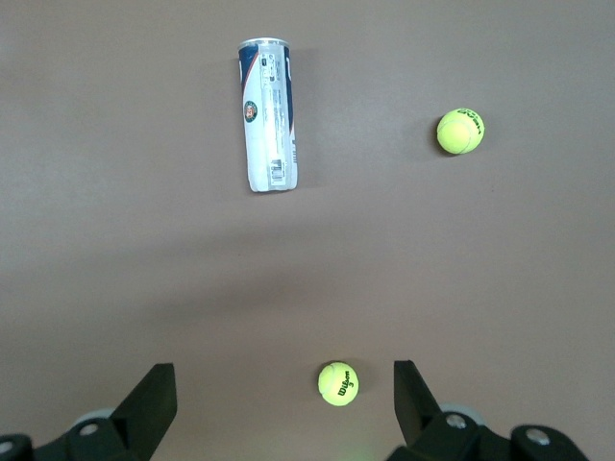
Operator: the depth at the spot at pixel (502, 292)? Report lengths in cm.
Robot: Depth: 63.7cm.
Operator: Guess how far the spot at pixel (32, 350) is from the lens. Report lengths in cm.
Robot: Close to 66.2cm.
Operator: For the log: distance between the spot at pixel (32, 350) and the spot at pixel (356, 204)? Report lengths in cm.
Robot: Best guess: 63.3cm.
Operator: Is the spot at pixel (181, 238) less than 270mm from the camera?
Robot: Nope
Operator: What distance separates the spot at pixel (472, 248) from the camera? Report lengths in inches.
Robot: The depth is 24.6in.
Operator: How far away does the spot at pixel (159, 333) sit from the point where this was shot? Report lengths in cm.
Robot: Maybe 65.6cm.
